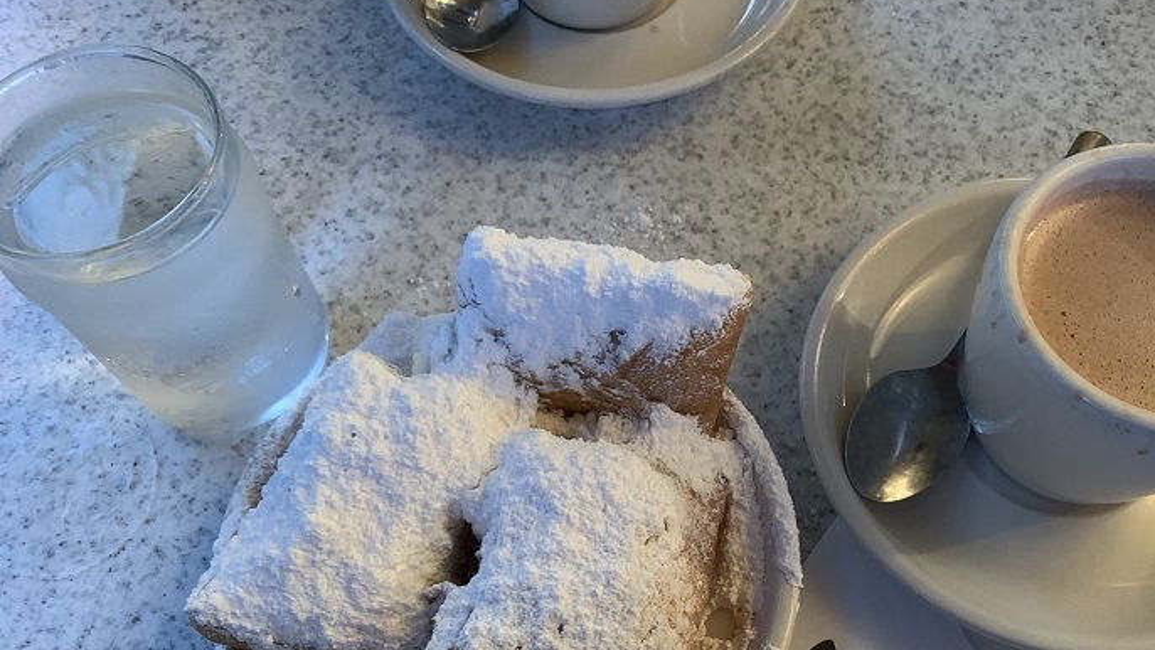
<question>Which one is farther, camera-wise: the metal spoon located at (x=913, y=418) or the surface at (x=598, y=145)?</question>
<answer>The surface at (x=598, y=145).</answer>
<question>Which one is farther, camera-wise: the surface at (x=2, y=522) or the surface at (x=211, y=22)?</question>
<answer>The surface at (x=211, y=22).</answer>
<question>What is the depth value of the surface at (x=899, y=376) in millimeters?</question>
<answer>Approximately 371 millimetres.</answer>
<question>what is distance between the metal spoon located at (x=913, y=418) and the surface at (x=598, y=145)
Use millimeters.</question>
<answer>Approximately 141 millimetres.</answer>
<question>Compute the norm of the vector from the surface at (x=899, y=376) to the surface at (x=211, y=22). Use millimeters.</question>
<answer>Approximately 246 millimetres.</answer>
